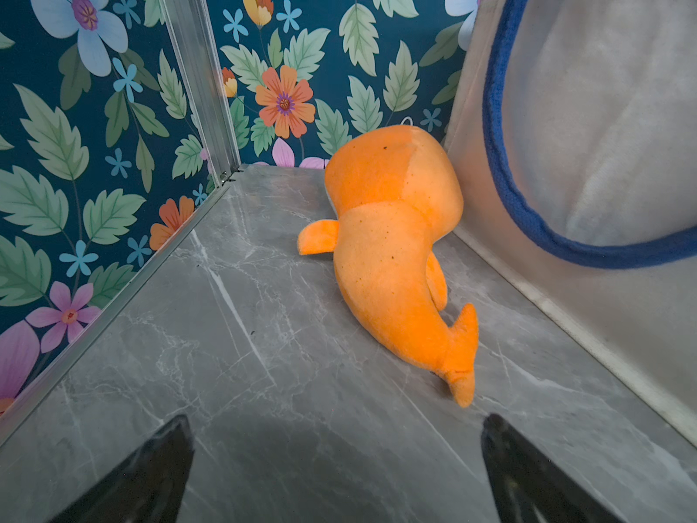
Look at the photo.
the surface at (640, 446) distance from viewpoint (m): 0.167
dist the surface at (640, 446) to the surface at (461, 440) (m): 0.100
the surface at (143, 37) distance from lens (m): 0.314
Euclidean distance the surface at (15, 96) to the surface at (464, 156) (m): 0.362
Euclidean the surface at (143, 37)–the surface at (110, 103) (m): 0.088
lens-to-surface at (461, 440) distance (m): 0.167
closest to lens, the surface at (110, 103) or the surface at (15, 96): surface at (15, 96)
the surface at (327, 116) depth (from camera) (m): 0.425
